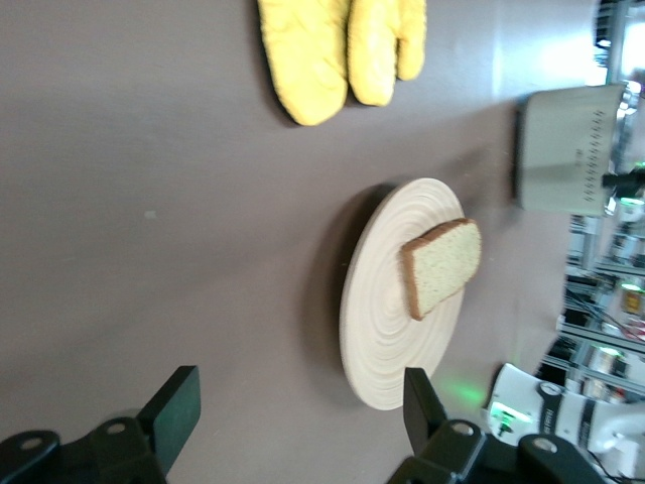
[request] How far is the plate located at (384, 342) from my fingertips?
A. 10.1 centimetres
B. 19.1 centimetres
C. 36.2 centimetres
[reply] C
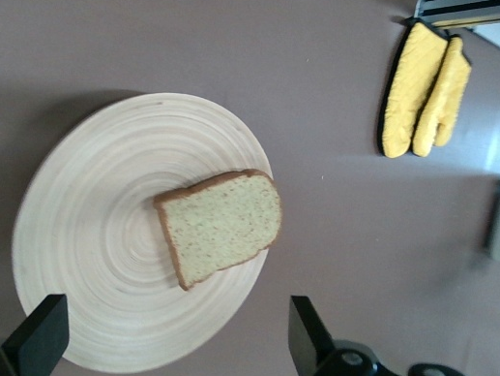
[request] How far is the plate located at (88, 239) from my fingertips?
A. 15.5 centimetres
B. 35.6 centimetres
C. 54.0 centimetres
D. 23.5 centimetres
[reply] D
